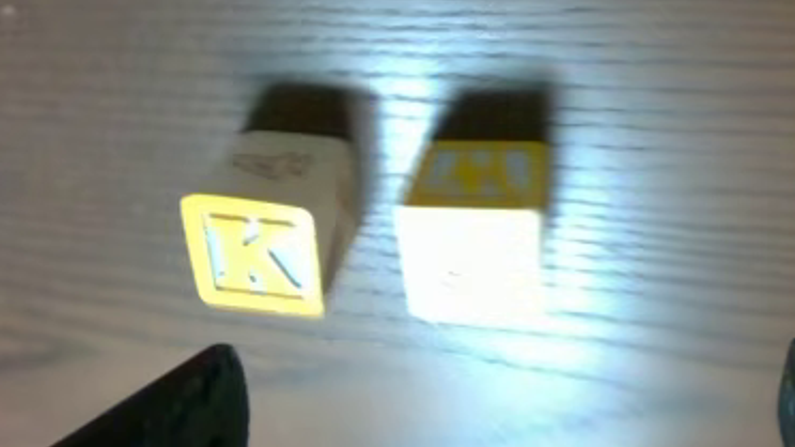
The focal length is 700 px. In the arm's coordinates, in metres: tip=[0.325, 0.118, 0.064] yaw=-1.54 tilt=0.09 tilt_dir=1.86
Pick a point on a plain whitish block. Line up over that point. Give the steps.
Plain whitish block: pixel (471, 212)
Going straight down, the gripper lands at: (523, 213)
Offset right in the picture ~ -0.010 m
Offset up in the picture ~ -0.001 m
Picture right, in the arm's axes = (cos(yaw), sin(yaw)) = (cos(-1.54), sin(-1.54)) = (0.031, -1.000)
Picture up, in the arm's axes = (-sin(yaw), cos(yaw)) = (1.000, 0.031)
Move = offset right * picture right + offset up * picture up = -0.010 * (0.031, -1.000) + (-0.001) * (1.000, 0.031) = (-0.001, 0.010) m
Goal = tip + move = (0.325, 0.118) + (-0.001, 0.010) = (0.324, 0.128) m
Length of the move = sqrt((-0.001)**2 + 0.010**2) = 0.010 m
Already lined up (within 0.02 m)? 0.010 < 0.02, so yes
